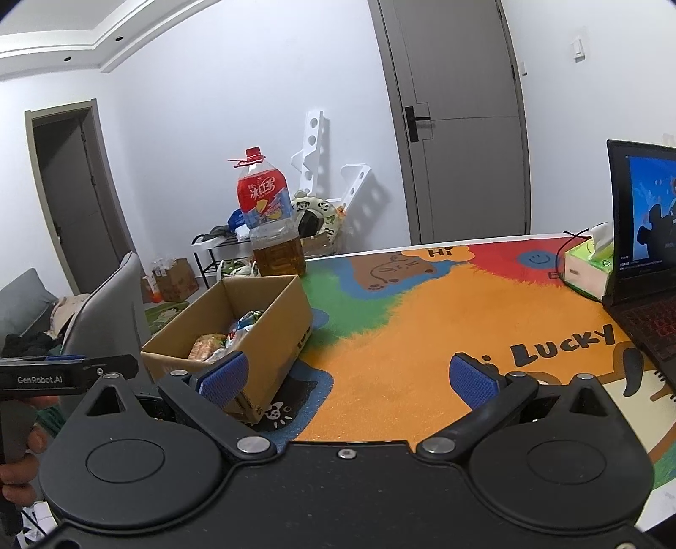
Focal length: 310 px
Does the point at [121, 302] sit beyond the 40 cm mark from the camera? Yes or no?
Yes

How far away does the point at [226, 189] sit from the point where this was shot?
Roughly 220 cm

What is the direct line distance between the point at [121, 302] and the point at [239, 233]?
Roughly 170 cm

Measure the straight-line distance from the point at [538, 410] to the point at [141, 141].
Roughly 297 cm

